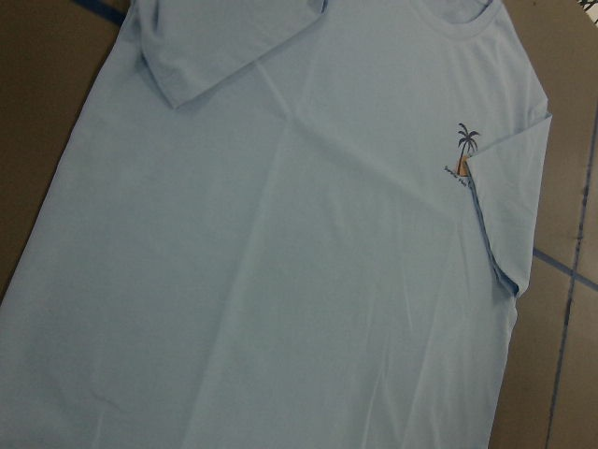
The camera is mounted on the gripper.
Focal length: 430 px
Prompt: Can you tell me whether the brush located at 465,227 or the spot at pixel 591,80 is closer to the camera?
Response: I don't see any brush in this image.

Prompt: Find the shirt and give the pixel.
Response: 279,263

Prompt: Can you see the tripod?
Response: No.

Prompt: Quick check: how far is the spot at pixel 536,297 from the spot at pixel 540,245?
Response: Roughly 0.071 meters.

